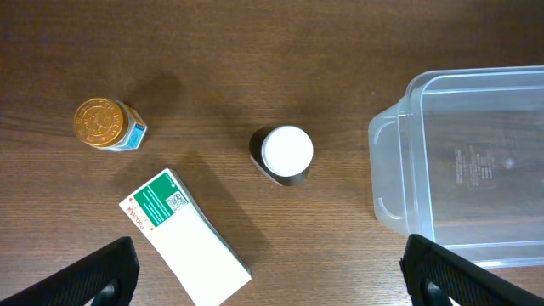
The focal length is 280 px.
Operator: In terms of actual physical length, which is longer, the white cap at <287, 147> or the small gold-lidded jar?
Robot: the small gold-lidded jar
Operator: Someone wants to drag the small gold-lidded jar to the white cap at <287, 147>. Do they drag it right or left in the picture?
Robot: right
